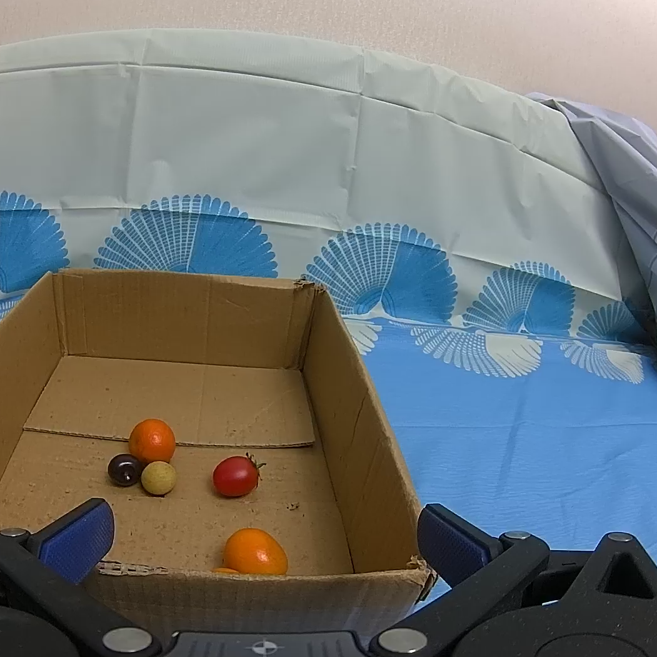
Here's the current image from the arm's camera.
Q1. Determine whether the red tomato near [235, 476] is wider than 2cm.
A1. Yes

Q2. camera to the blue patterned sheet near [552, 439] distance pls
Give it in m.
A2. Around 0.493m

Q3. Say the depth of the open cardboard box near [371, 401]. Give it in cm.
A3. Around 29.5cm

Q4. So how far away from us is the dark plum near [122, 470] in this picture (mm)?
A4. Around 345mm

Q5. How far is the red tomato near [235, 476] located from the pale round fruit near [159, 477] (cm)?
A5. Around 5.8cm

